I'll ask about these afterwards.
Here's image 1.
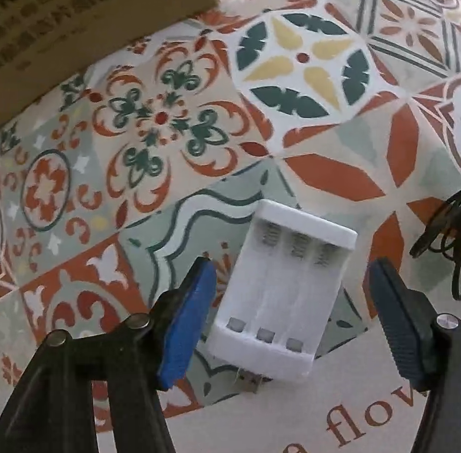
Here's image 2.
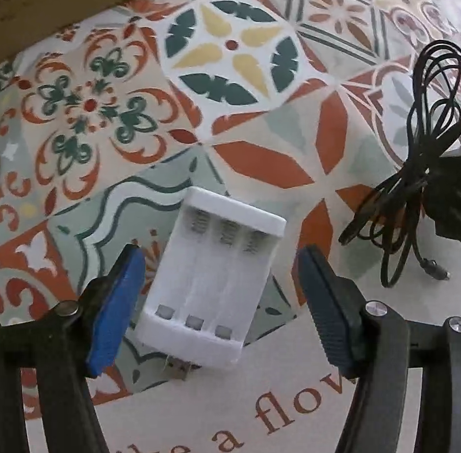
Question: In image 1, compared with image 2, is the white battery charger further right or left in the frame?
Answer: Right.

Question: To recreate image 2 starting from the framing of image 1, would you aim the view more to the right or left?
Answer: Right.

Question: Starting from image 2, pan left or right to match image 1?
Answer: Left.

